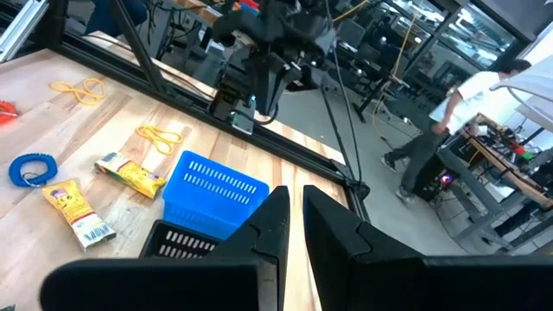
(1) Camera-relative depth: does the packet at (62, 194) move closer or farther to get to the slotted blue plastic tray at (213, 195)?
Solution: farther
(2) which way must the packet travel sideways to end up centred in the photo?
Solution: right
(3) If the packet were picked up and set down at the slotted blue plastic tray at (213, 195), which way would it have moved across the image: left or right?
Solution: right
